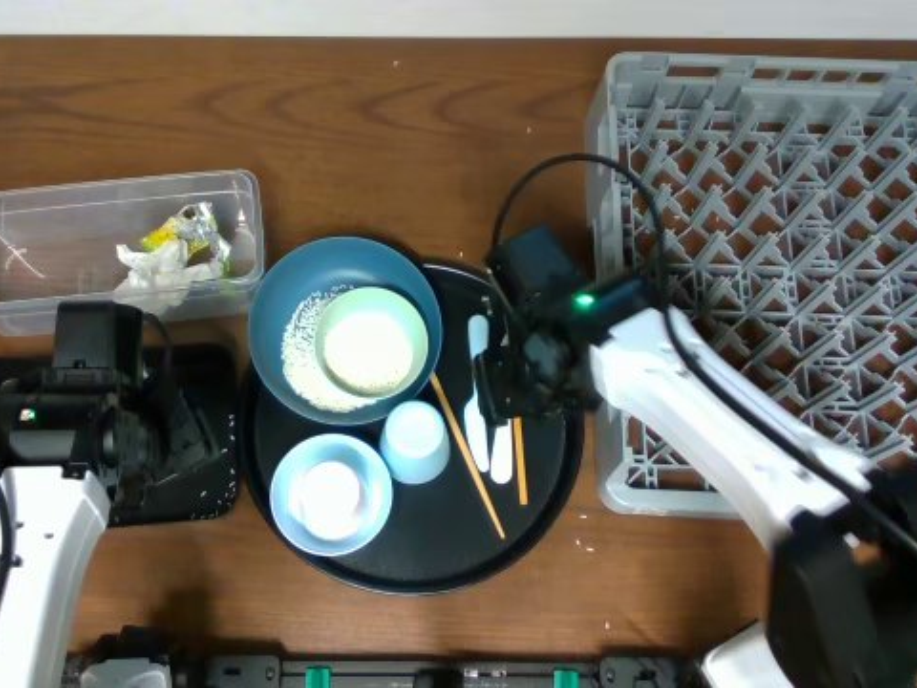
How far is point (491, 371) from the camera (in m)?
0.757
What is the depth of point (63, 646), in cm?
47.9
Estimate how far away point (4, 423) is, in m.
0.523
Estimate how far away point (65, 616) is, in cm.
48.2
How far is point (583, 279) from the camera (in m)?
0.656
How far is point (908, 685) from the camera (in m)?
0.446
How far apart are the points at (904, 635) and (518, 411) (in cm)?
35.1
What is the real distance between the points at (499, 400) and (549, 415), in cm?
4.8
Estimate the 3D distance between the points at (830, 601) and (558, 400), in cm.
32.7
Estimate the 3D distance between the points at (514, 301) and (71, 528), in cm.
36.7
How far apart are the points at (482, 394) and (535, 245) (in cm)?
16.5
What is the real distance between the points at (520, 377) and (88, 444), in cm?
37.0
